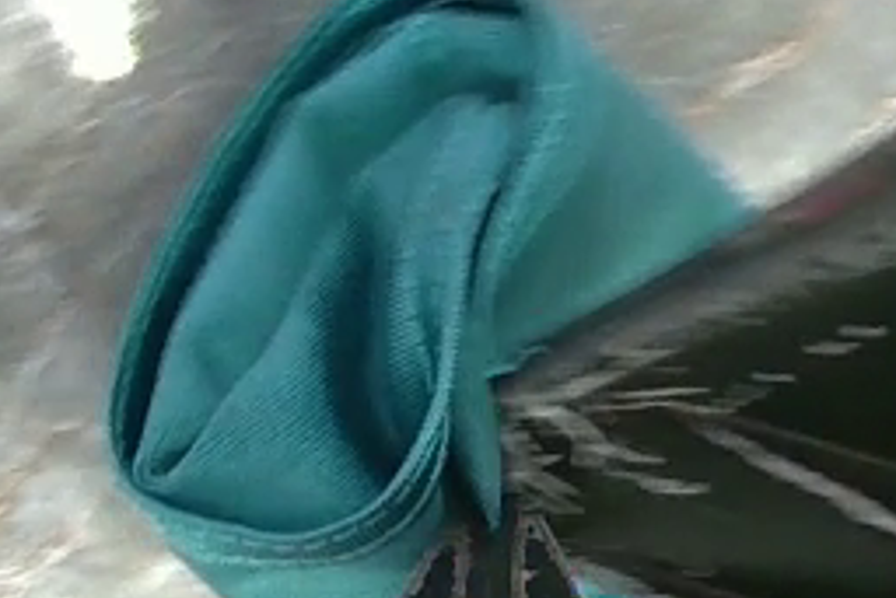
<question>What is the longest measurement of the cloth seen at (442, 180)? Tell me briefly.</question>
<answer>The span of the cloth seen at (442, 180) along its longest direction is 0.065 meters.</answer>
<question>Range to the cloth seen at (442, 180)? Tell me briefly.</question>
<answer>The depth of the cloth seen at (442, 180) is 0.139 meters.</answer>
